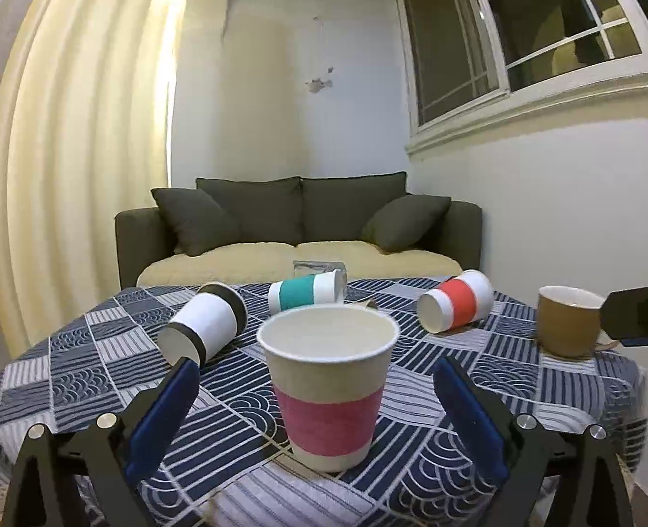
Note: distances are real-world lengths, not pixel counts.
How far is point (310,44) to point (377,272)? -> 1.436 m
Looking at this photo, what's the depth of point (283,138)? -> 1.504 m
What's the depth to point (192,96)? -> 1.407 m
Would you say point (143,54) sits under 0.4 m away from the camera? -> No
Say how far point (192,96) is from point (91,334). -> 1.604 m
